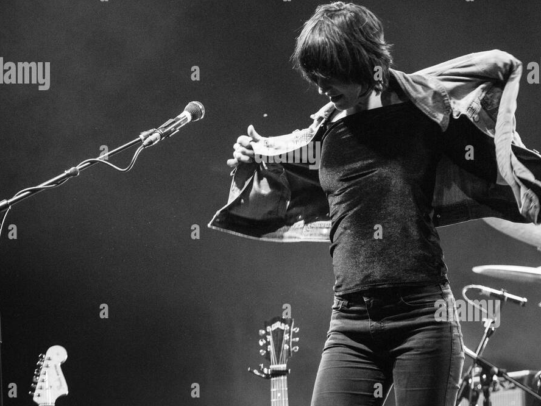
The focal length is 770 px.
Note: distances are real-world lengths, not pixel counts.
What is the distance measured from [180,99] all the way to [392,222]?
4.66ft

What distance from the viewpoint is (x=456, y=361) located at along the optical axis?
223 centimetres

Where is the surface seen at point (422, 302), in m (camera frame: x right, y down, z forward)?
(0.44, 0.29, 2.23)

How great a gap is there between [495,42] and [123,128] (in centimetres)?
166

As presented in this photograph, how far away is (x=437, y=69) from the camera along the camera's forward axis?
2682mm

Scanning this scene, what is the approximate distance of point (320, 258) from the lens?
337 cm

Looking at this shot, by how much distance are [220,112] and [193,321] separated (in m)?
0.92

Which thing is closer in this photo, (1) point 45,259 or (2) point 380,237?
(2) point 380,237

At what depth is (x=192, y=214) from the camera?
133 inches

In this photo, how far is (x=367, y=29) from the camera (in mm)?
2442

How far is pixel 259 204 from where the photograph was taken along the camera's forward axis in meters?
2.95

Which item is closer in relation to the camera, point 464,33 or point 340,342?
point 340,342

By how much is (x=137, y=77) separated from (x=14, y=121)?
1.88 feet

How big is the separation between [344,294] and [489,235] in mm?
1270

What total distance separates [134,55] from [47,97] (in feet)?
1.40

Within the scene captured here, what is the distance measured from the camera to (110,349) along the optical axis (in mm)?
3344

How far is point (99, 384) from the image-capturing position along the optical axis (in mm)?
3323

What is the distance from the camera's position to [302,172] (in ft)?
9.34

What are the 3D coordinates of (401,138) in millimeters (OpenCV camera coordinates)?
(413, -204, 2399)

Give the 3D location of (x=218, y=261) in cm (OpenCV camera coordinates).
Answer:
(-23, 26, 338)
